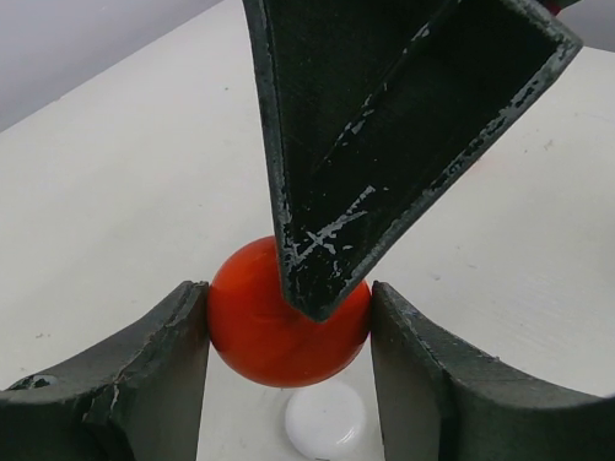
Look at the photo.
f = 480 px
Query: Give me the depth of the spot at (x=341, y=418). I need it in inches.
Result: 11.3
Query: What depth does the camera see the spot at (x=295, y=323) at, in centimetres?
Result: 13.0
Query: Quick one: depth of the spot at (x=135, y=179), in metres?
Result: 0.478
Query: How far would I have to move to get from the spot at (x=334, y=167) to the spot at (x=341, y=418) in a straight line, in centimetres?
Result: 22.2
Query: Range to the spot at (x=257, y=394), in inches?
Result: 12.5
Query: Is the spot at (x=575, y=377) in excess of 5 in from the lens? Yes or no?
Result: yes
